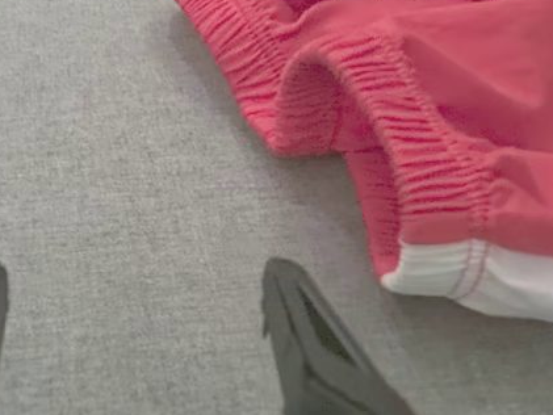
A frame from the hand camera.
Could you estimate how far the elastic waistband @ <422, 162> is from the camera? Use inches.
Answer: approximately 5.7 in
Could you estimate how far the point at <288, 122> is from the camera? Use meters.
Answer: approximately 0.175 m
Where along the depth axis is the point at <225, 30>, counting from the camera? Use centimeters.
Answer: approximately 19.8 cm
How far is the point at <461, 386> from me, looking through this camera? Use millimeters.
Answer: approximately 148 mm
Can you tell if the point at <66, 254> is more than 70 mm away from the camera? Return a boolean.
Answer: true
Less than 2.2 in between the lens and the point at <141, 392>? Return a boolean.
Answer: false
